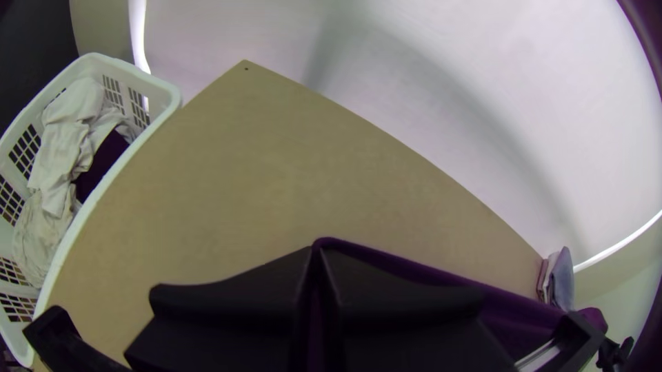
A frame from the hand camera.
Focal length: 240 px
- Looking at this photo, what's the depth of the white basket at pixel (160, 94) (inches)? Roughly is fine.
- I'd estimate 13 inches.
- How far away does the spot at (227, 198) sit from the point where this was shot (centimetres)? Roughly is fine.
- Roughly 26 centimetres.
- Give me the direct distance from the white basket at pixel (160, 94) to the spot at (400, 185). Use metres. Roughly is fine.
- I'd say 0.43 metres.
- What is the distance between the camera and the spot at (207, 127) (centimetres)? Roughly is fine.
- Approximately 30 centimetres.
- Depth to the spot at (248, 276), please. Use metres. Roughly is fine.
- The spot at (248, 276) sits about 0.06 metres away.
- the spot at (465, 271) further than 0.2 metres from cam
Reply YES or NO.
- YES
